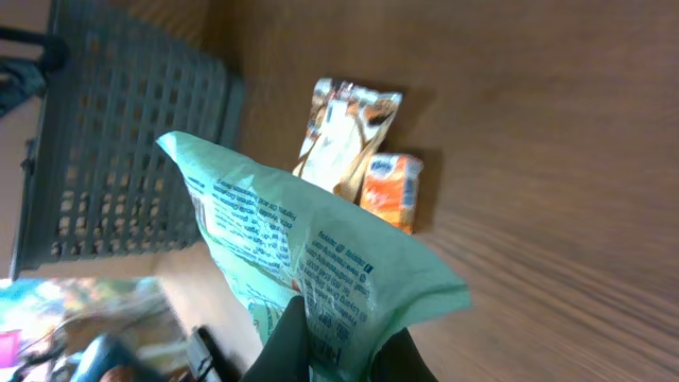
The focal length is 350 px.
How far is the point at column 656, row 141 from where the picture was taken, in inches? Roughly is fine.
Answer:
8 inches
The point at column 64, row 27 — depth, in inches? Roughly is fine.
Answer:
17 inches
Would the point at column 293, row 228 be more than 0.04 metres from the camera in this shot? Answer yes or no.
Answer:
Yes
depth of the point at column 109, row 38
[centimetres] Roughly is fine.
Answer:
47 centimetres
